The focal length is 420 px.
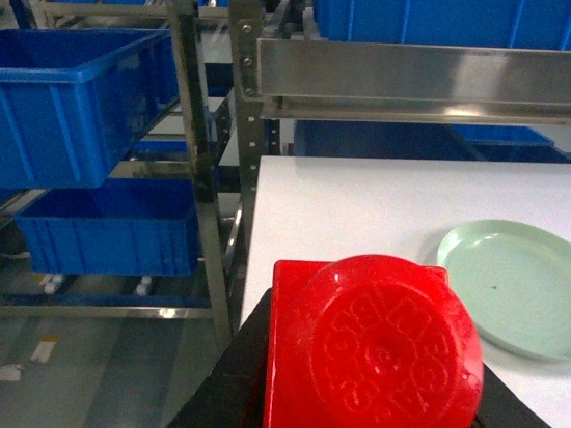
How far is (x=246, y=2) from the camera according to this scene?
1.998 feet

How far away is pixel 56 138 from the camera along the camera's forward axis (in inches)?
22.68

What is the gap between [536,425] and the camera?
60 millimetres

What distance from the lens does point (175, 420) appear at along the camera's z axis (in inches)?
2.43

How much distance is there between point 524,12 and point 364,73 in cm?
20.1

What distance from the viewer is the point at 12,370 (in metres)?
1.19

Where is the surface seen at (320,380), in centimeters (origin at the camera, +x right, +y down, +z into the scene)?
(0.5, 2.4, 6.0)

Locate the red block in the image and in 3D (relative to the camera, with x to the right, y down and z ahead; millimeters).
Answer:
(370,358), at (13, 22, 62)

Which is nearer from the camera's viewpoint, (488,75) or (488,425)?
(488,425)

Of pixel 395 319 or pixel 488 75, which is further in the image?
pixel 488 75

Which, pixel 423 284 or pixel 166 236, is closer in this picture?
pixel 423 284

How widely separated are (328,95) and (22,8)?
1.20m

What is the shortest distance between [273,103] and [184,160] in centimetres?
26.1

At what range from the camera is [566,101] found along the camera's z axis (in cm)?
53.7

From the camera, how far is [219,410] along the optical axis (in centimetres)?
6.2

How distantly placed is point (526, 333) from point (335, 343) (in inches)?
15.97

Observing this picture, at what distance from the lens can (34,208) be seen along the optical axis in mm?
1096

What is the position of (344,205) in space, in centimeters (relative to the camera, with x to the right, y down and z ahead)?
(7.9, -1.1, 54.9)
